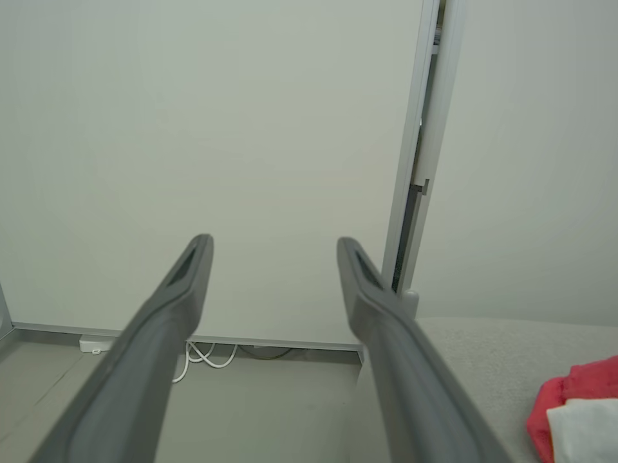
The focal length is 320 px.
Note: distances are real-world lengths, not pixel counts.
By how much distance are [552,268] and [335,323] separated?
50.5 centimetres

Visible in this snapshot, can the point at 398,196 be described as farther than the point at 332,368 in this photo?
No

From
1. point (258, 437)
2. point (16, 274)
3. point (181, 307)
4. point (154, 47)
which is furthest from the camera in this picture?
point (16, 274)

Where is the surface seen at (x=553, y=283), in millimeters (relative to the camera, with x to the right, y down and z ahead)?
(563, 119, 763)

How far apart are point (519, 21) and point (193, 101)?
60.9 centimetres

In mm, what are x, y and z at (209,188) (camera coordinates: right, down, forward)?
(-212, -93, 651)

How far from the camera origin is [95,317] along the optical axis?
749mm

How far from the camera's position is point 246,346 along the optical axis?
2.845 ft

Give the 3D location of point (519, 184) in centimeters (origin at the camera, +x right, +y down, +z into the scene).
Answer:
(43.0, -9.6, 67.7)

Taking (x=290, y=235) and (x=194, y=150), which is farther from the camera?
(x=290, y=235)

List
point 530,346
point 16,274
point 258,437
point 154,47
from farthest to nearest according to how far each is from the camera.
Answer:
point 16,274 → point 258,437 → point 154,47 → point 530,346

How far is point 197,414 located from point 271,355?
241mm

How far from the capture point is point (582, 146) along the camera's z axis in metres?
0.651

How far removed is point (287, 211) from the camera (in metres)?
0.678

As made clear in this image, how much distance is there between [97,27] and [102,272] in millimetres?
523

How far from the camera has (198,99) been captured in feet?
1.936

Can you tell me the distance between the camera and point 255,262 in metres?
0.716

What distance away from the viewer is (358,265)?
3.71 inches

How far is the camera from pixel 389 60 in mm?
587

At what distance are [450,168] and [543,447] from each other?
20.28 inches

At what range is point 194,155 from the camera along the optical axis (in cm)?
62.7

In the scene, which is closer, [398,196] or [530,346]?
[530,346]

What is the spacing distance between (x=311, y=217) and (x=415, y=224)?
226mm
